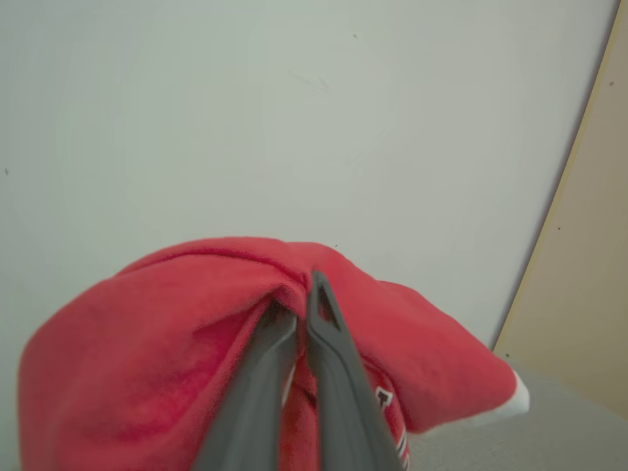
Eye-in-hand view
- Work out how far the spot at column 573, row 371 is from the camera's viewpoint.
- around 744 millimetres
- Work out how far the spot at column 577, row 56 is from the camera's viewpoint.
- around 753 millimetres
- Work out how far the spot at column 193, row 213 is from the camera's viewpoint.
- around 513 millimetres
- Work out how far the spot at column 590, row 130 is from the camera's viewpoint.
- around 739 millimetres
